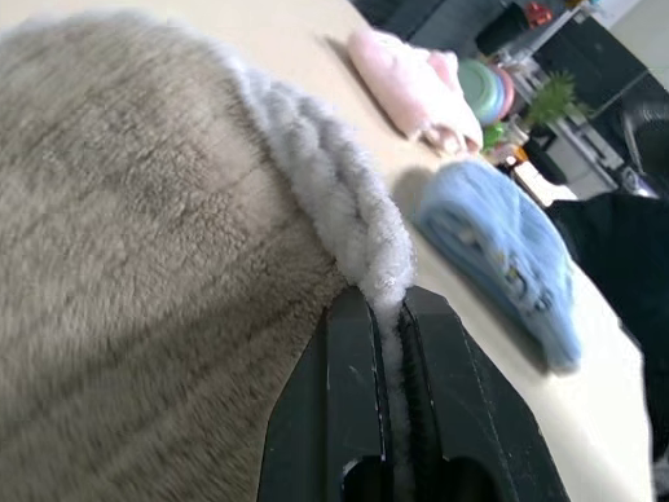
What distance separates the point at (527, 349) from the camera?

about 0.361m

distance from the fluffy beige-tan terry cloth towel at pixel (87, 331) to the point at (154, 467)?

about 0.025m

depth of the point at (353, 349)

about 0.071m

